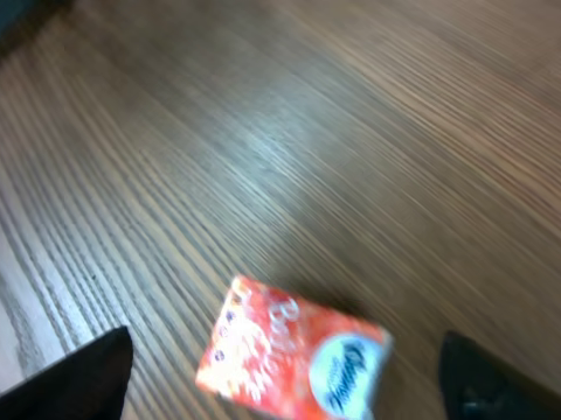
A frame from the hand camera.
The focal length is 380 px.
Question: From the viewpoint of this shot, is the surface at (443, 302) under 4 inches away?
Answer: no

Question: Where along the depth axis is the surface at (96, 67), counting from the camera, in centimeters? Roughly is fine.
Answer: Roughly 26 centimeters from the viewpoint.

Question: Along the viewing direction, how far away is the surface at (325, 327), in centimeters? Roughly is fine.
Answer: Around 15 centimeters.

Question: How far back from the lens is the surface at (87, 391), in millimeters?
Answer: Somewhere near 74 millimeters.

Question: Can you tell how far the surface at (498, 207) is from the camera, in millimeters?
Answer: About 185 millimeters from the camera.

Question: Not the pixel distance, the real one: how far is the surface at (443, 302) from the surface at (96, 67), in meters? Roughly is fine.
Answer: Roughly 0.26 meters.

